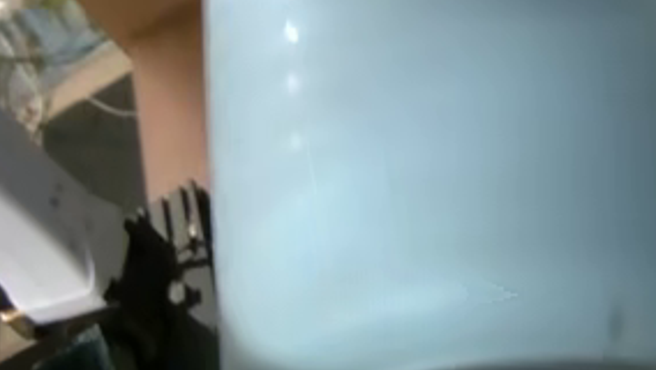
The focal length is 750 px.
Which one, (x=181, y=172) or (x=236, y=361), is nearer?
(x=236, y=361)

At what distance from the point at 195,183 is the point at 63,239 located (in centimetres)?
31.3

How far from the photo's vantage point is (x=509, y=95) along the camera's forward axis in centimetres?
9.2

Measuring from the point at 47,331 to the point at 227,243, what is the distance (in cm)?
41.9

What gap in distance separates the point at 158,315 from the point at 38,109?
2.496m

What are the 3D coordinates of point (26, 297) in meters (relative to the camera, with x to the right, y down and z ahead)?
(-0.167, 0.061, 0.467)

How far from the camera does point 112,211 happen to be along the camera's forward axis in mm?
498

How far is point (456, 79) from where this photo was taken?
0.308 ft

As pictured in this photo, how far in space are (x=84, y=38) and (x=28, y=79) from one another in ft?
0.808

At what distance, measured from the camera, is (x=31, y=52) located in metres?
2.856

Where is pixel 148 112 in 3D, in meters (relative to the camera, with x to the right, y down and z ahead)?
(-0.198, -0.085, 0.888)

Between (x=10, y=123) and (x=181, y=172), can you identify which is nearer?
(x=10, y=123)

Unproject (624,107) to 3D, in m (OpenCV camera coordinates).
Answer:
(0.039, -0.010, 0.095)

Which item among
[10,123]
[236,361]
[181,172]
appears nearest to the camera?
[236,361]

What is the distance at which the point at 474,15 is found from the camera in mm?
96

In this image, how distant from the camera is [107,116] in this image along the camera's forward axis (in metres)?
2.604

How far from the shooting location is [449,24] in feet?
0.315

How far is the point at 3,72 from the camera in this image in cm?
281.4

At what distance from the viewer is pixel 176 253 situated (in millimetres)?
685

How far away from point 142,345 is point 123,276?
0.168 ft

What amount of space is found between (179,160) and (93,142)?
1.829 meters

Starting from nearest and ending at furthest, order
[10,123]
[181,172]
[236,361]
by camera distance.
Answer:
[236,361]
[10,123]
[181,172]
